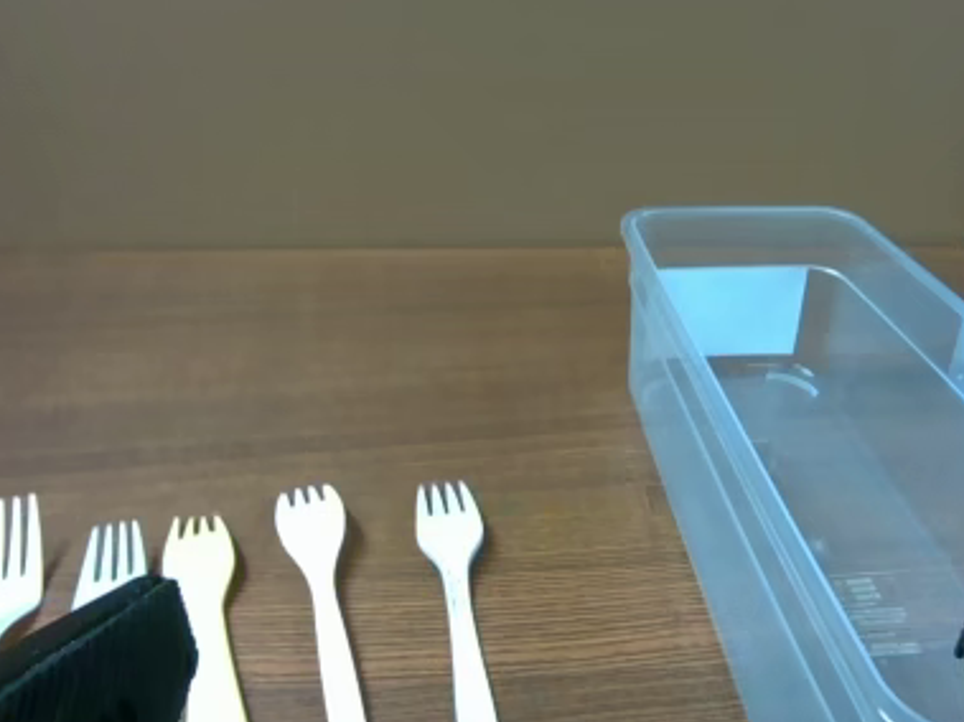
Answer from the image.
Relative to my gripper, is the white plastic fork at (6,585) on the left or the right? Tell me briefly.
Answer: My answer: left.
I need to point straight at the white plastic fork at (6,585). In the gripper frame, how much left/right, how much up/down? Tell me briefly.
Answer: Move 8.9 inches to the left and 6.2 inches down.
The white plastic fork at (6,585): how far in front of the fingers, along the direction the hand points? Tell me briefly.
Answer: Approximately 6.7 inches.
